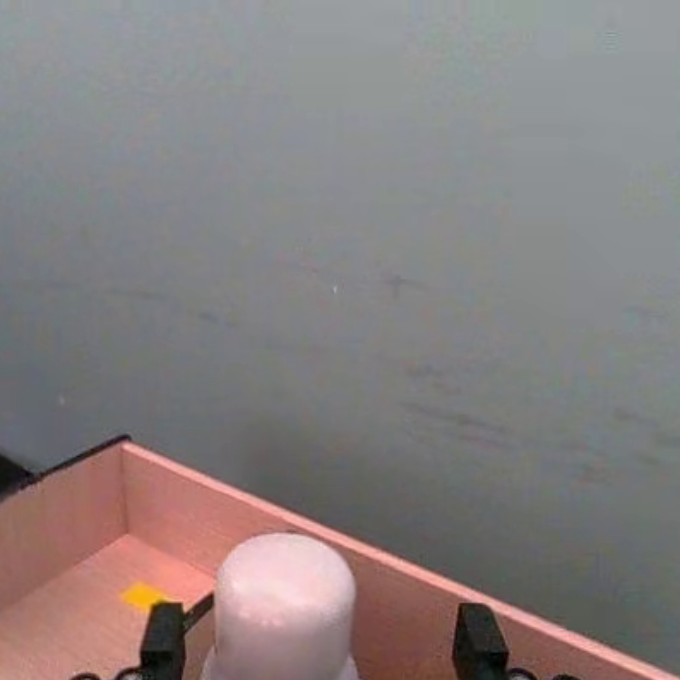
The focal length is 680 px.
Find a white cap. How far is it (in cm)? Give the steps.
Pixel: (283, 595)
Opposite edges: (216, 614), (351, 614)
Size in the image = 351 - 216 = 135 px
Physical size ≈ 3.3 cm
Depth = focal length × physical size / size in the image = 680 × 3.3 / 135 = 16.6 cm
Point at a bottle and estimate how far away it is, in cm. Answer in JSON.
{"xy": [280, 675], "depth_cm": 16.2}
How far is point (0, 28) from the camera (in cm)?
41.4
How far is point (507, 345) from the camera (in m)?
0.29
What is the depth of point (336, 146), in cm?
30.6
